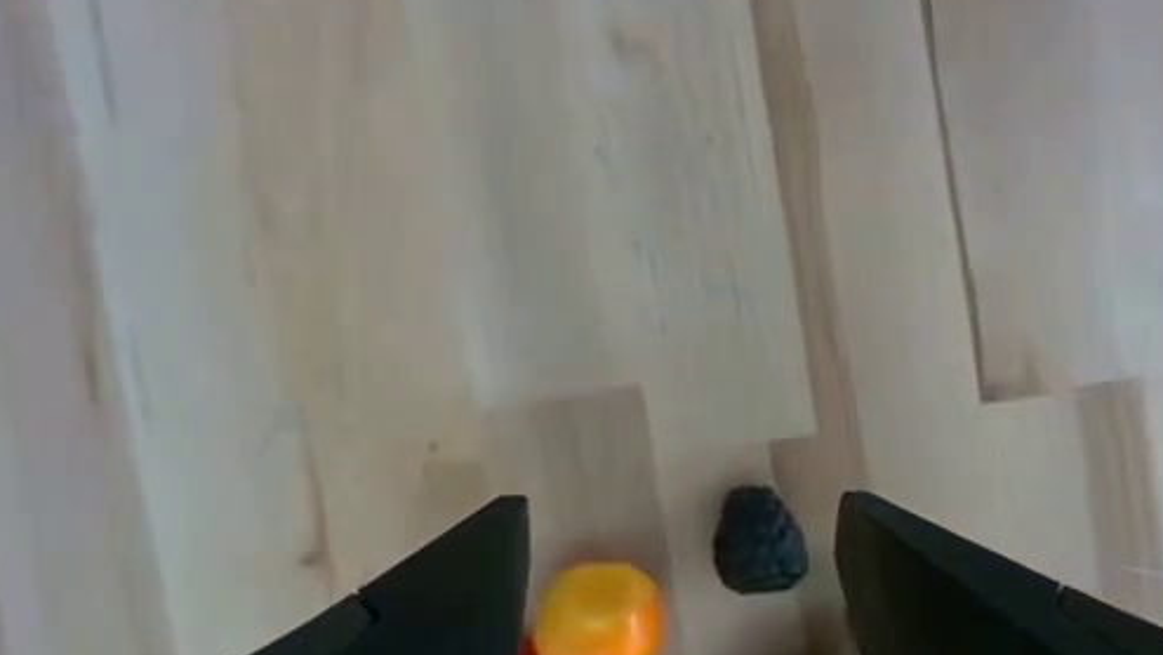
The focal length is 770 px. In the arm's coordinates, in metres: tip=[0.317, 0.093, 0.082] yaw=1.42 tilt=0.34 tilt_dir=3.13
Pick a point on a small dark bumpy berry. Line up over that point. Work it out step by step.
Small dark bumpy berry: at (759, 538)
Where the gripper would land: (684, 471)
Gap right in the image ~ 0.019 m
Gap up in the image ~ -0.015 m
Image right, in the arm's axes = (cos(yaw), sin(yaw)) = (cos(1.42), sin(1.42)) = (0.150, 0.989)
Image up, in the arm's axes = (-sin(yaw), cos(yaw)) = (-0.989, 0.150)
Move = gap right * image right + gap up * image up = 0.019 * (0.150, 0.989) + (-0.015) * (-0.989, 0.150) = (0.018, 0.017) m
Target = tip + move = (0.317, 0.093) + (0.018, 0.017) = (0.335, 0.110) m
Length of the move = sqrt(0.018**2 + 0.017**2) = 0.025 m
Lined up before moving (within 0.02 m)? 0.025 >= 0.02, so no
